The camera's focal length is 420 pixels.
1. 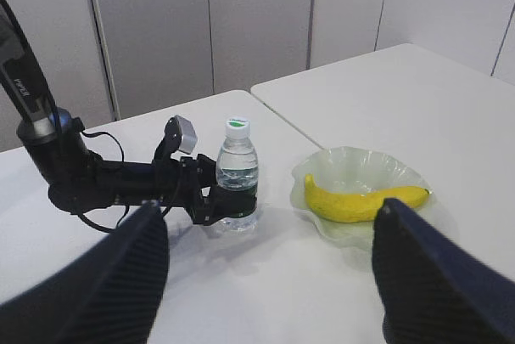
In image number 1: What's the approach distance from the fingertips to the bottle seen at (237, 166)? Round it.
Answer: 39 centimetres.
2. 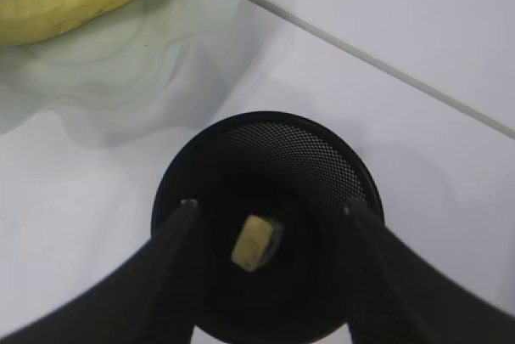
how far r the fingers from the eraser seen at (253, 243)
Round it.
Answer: 10 centimetres.
